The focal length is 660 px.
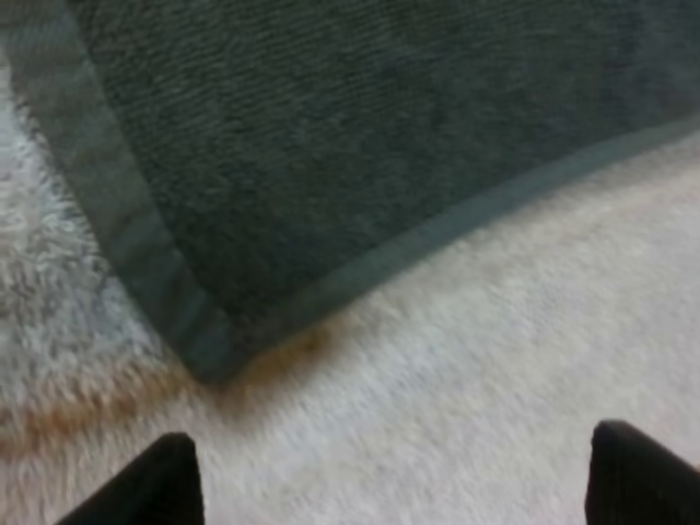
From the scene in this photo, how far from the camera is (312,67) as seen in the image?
15.0 cm

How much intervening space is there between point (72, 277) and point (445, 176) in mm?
96

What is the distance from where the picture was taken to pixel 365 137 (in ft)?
0.534

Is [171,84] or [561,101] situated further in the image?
[561,101]

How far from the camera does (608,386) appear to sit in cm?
25.1

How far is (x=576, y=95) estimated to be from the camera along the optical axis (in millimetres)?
201

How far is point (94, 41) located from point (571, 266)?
15.8 centimetres

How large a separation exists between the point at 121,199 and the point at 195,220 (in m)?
0.016

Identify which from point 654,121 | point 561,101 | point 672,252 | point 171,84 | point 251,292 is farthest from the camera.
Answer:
point 672,252

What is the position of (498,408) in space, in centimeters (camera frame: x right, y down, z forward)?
(4.3, 4.4, 21.7)

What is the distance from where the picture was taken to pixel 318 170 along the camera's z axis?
0.157 m

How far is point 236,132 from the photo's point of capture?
0.144m

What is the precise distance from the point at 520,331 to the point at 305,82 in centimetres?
10.9

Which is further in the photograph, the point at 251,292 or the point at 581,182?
the point at 581,182

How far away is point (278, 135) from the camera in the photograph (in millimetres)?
149

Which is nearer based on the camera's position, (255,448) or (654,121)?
(255,448)

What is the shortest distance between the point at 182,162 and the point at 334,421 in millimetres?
80

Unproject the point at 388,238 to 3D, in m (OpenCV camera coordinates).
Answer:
(0.006, -0.009, 0.174)

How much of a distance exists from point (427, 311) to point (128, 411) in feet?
0.275

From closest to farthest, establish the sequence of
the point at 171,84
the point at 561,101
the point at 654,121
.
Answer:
the point at 171,84 → the point at 561,101 → the point at 654,121

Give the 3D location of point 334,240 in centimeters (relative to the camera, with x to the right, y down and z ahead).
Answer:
(-0.7, -0.8, 16.4)

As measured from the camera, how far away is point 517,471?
0.231 metres

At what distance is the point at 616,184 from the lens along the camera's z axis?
0.737 ft
